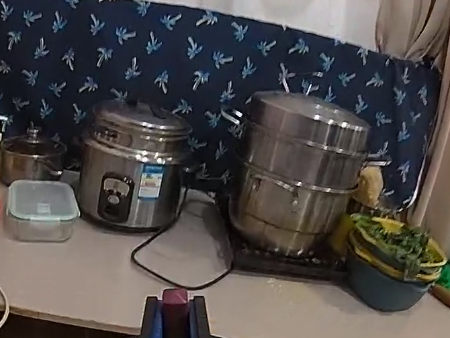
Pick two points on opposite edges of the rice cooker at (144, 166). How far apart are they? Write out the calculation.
True span: about 22.9 cm
Endpoints: (82, 160), (184, 170)
Span in pixels = sqrt((184 - 82)^2 + (170 - 160)^2) = 102 px
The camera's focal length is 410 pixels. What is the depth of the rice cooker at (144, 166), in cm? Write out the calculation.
Distance = focal length * true span / span in pixels = 410 * 22.9 / 102 = 92.0 cm
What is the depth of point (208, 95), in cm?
109.7
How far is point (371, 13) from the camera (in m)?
1.14
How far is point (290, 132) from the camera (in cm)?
78.3
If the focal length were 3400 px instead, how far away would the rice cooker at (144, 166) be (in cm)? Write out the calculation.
Distance = focal length * true span / span in pixels = 3400 * 22.9 / 102 = 763.3 cm
